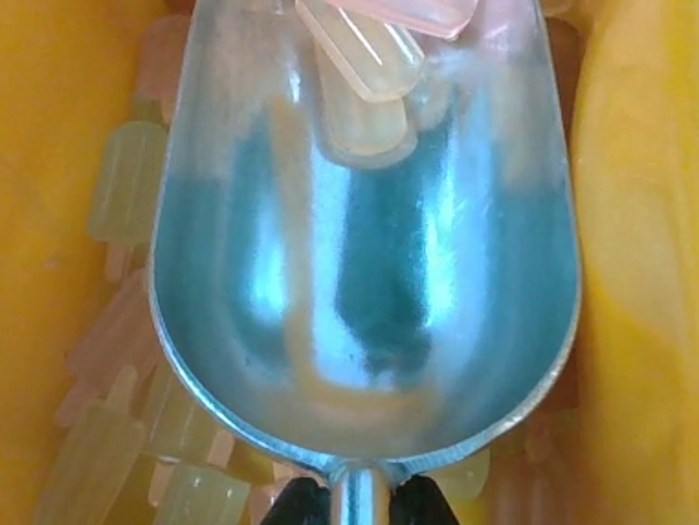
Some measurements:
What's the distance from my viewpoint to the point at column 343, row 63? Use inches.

About 5in.

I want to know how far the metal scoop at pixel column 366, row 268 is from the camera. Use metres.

About 0.11m.

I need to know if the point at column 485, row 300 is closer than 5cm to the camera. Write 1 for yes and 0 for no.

0

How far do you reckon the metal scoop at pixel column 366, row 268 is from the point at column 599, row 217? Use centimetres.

About 3cm.

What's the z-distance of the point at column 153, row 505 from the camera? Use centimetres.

About 13cm.

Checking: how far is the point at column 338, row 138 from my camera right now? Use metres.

About 0.12m.

